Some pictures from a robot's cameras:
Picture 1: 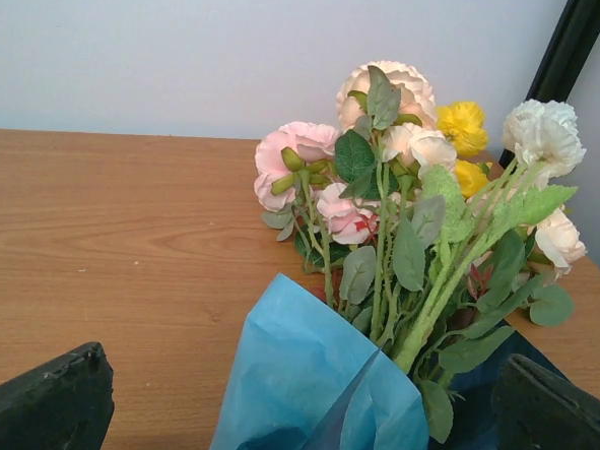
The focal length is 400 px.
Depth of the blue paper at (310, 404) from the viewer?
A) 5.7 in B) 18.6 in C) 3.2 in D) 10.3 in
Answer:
A)
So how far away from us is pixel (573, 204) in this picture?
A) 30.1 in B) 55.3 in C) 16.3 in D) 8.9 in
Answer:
C)
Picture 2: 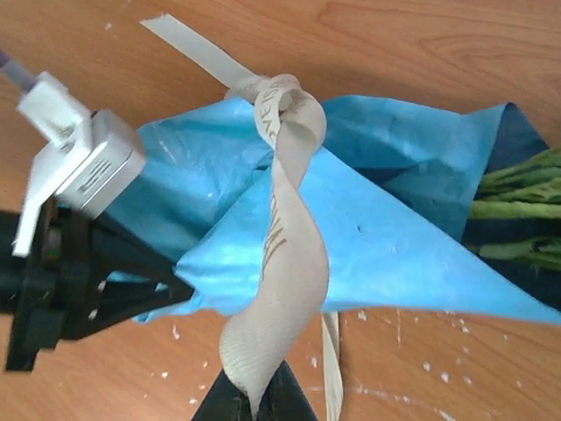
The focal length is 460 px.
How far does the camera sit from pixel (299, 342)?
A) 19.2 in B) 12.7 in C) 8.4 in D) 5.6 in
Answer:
B)
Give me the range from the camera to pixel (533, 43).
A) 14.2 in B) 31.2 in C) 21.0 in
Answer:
A)
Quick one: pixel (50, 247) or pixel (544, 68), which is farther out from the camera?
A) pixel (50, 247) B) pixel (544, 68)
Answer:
B)
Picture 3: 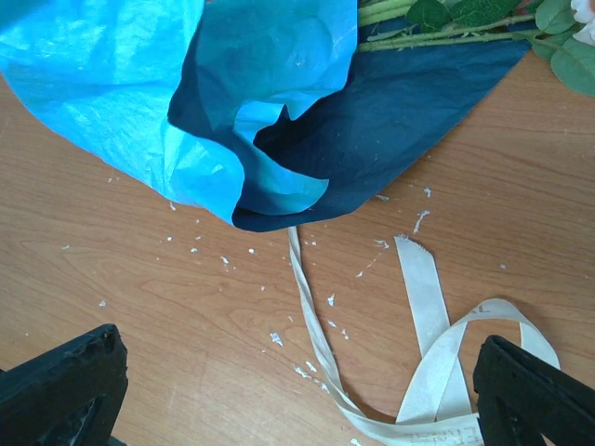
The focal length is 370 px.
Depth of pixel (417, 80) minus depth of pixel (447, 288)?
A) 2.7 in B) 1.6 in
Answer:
B)
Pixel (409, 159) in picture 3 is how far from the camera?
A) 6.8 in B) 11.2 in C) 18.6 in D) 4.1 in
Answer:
B)
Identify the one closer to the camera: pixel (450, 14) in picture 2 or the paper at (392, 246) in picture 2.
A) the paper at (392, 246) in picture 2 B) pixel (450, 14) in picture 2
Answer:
A)
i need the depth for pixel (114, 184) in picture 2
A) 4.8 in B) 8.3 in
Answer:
B)
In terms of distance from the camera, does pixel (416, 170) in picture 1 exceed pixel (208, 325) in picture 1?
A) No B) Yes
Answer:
B)
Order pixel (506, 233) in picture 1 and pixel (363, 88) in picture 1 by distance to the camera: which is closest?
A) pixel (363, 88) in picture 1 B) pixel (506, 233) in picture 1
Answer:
B)
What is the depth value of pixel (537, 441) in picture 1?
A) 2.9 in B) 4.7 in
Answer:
A)
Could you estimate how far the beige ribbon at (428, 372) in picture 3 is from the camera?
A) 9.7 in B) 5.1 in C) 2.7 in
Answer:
A)
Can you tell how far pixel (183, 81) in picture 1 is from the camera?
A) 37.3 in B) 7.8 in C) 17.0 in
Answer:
C)
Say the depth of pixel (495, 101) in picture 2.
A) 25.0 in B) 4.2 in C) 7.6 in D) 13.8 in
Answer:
D)
